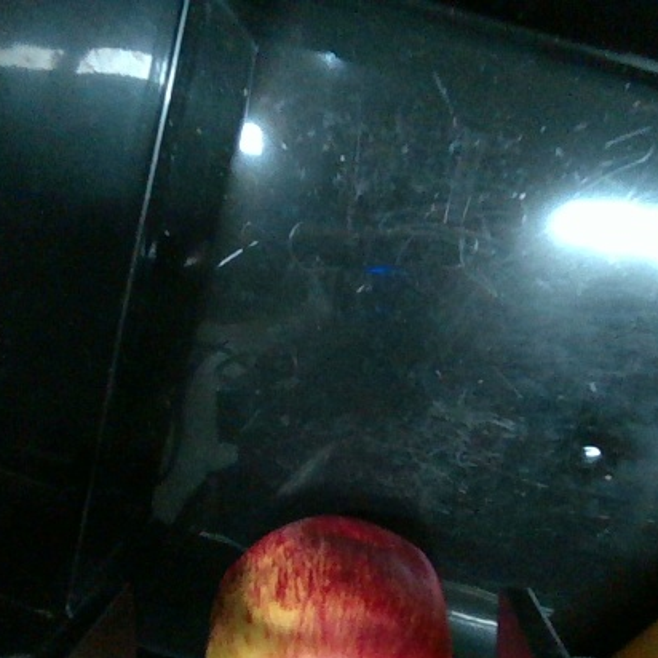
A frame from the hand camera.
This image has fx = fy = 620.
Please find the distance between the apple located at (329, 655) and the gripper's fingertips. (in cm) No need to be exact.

3cm

